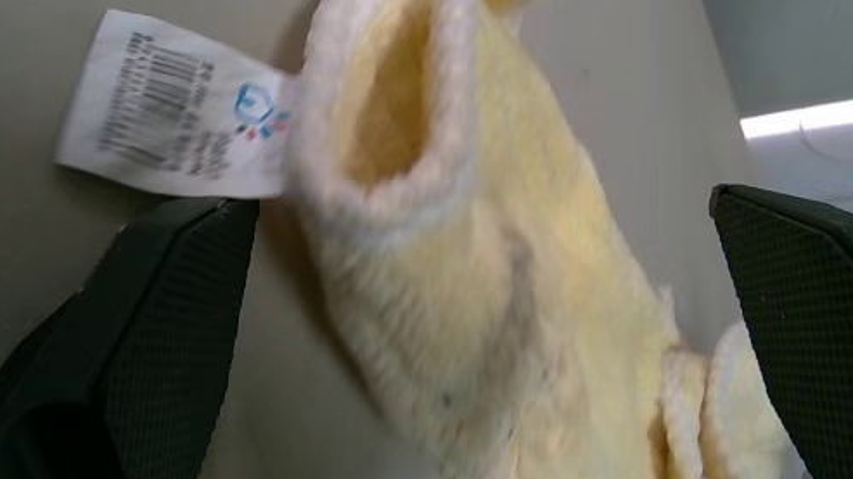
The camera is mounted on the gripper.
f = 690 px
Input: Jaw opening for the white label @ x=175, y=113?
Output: about 2.8 centimeters
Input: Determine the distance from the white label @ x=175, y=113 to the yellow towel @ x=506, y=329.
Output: about 7.1 centimeters
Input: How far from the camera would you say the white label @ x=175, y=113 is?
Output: about 9.4 centimeters
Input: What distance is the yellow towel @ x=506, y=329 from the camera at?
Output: about 12.6 centimeters
